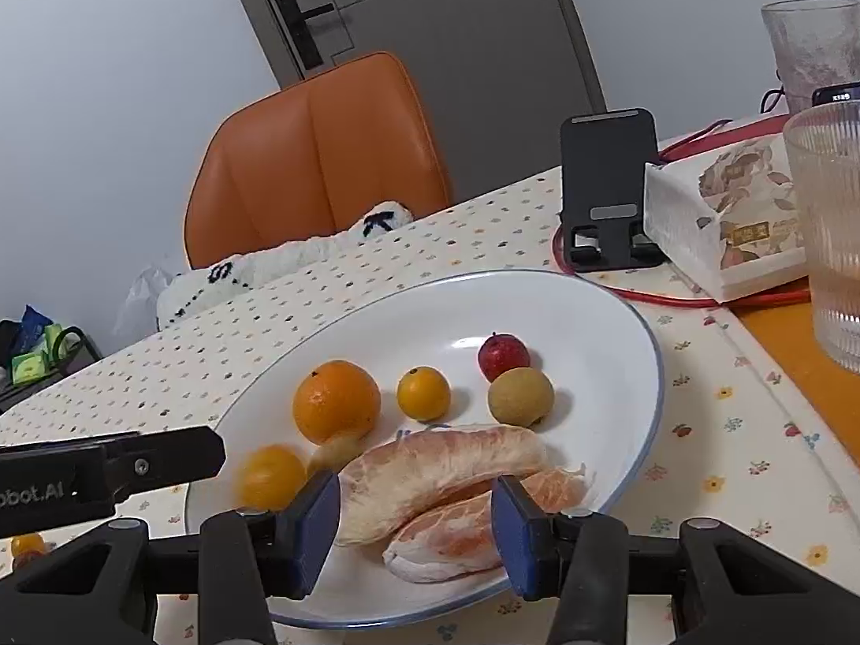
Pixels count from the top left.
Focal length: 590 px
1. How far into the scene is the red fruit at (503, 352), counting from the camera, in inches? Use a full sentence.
The red fruit at (503, 352) appears at a camera distance of 10.5 in.
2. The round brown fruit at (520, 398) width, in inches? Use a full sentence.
The span of the round brown fruit at (520, 398) from edge to edge is 1.1 in.
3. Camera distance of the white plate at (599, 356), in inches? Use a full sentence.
The camera is separated from the white plate at (599, 356) by 9.3 in.
